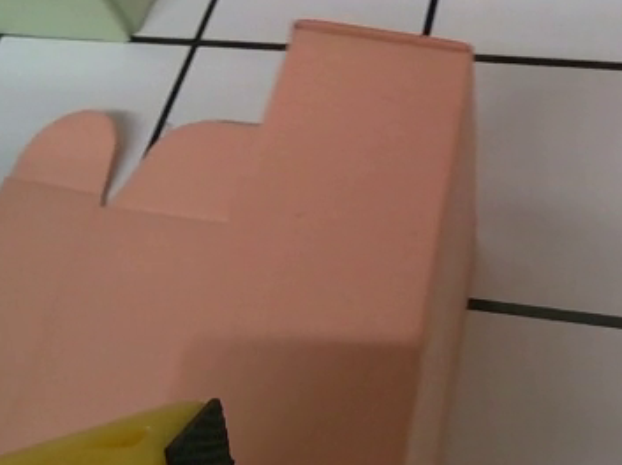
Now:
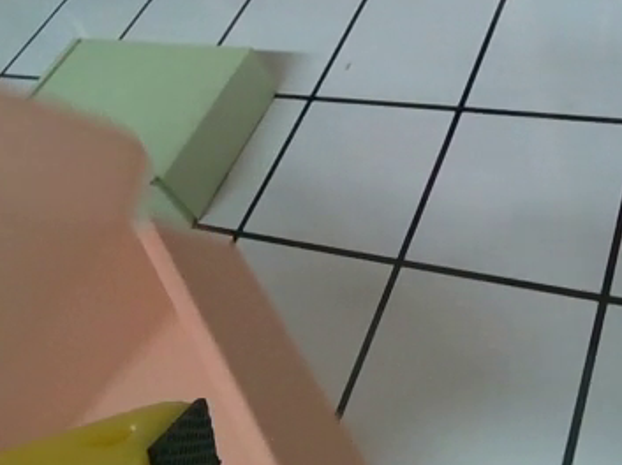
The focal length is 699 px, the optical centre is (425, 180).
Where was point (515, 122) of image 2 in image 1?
out of view
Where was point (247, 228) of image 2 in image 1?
[207, 35]
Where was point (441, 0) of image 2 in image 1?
out of view
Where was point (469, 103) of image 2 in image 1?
out of view
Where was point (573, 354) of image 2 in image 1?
out of view
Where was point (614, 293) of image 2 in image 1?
out of view
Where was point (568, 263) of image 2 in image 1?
out of view
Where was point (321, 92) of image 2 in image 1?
out of view
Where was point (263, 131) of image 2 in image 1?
out of view
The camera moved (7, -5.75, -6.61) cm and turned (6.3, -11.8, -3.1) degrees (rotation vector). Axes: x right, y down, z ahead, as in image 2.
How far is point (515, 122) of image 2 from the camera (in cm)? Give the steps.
In image 1: out of view, so can't triangulate
Depth ≈ 37.6 cm
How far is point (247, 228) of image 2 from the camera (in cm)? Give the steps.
In image 1: (207, 35)
Lens distortion: small
Without the rotation = (207, 35) rotated by (-6.3, 11.8, 3.1) degrees = (365, 111)
Shift in x = 365 - 247 = 118 px
Pixels from centre = 365 - 425 = -60 px
Depth = (focal length × move right - pixels from centre × move ahead) / shift = (699 × 7 - (-60) × (-6.61)) / 118 = (4893 - 396.6) / 118 = 4496.4 / 118 = 38.1 cm
